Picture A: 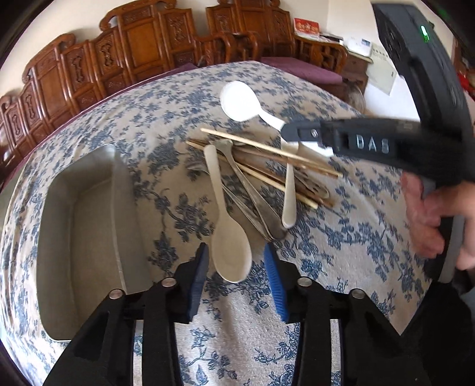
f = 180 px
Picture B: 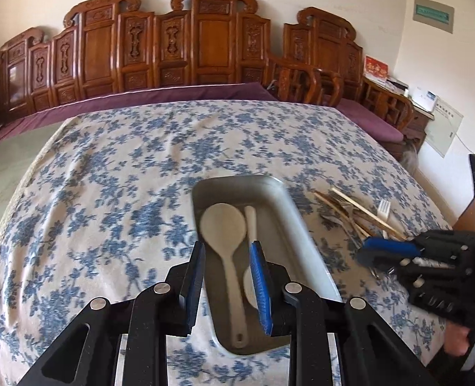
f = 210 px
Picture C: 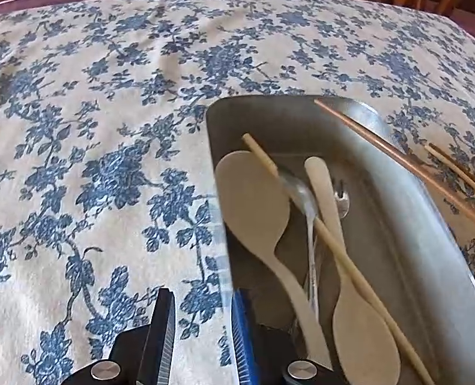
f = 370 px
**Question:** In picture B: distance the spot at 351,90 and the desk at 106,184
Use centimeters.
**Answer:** ~171 centimeters.

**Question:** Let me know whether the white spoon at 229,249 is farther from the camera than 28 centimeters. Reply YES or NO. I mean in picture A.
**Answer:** NO.

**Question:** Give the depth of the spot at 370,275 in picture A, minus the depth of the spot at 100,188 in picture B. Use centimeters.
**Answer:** -18 centimeters.

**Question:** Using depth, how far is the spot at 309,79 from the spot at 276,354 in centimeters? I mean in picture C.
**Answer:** ~33 centimeters.

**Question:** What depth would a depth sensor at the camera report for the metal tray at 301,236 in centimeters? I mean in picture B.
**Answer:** ~24 centimeters.

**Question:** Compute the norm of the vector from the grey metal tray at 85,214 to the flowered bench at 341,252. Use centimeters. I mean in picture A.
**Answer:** ~31 centimeters.

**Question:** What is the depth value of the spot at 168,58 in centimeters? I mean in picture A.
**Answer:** ~85 centimeters.

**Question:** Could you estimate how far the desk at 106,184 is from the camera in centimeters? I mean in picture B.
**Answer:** ~32 centimeters.

